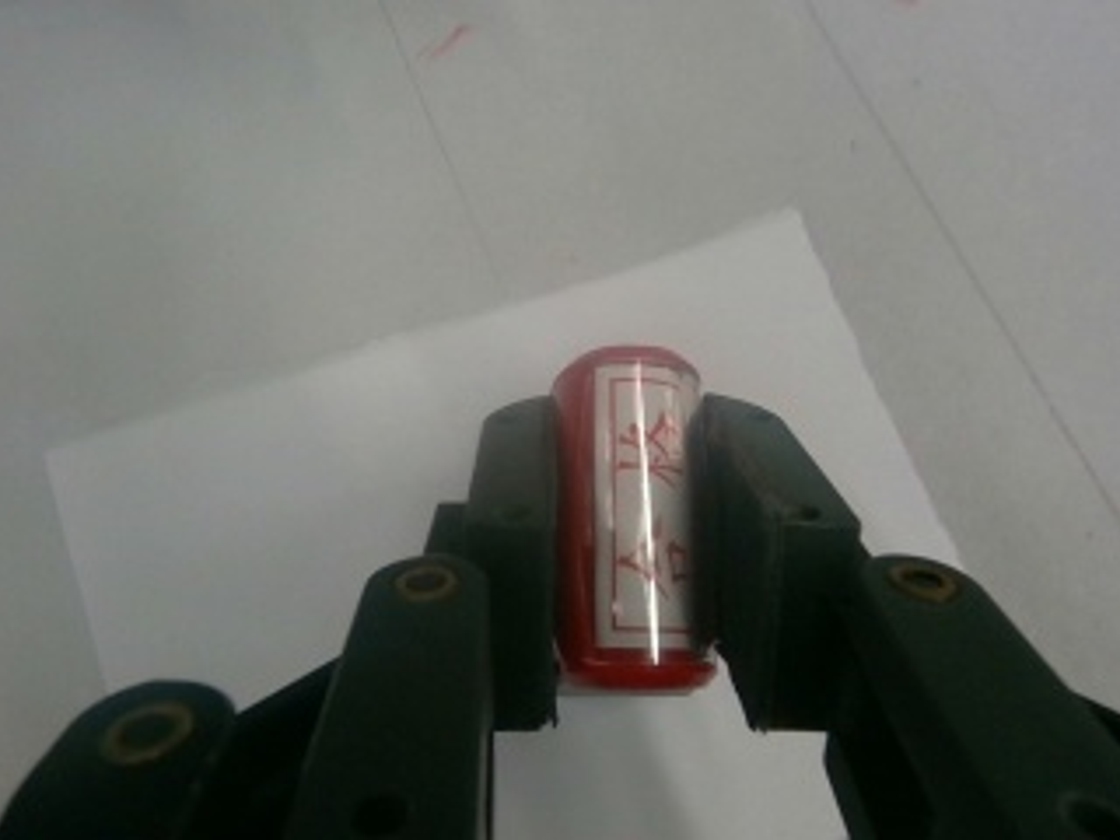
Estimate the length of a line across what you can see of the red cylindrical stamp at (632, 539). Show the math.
Real size ≈ 4.1 cm
Edge pixels: (630, 347), (635, 687)
Size in pixels = √((635 − 630)² + (687 − 347)²) = 340 px
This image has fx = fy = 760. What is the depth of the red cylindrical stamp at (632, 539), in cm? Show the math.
Depth = focal length × real size / size in pixels = 760 × 4.1 / 340 = 9.2 cm
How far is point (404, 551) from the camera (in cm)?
13.1
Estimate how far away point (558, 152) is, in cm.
15.8
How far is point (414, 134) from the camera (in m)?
0.157
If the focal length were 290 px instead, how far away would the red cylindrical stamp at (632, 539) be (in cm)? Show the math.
Depth = focal length × real size / size in pixels = 290 × 4.1 / 340 = 3.5 cm
